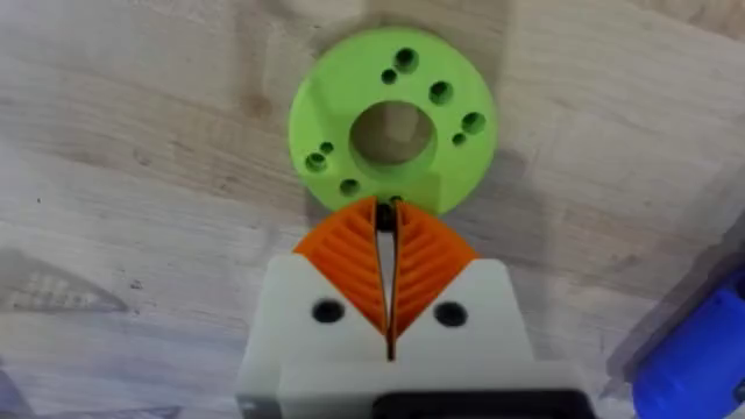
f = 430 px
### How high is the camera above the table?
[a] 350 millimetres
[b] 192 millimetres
[b]

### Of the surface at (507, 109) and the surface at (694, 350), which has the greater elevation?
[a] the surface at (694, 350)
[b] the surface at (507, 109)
[a]

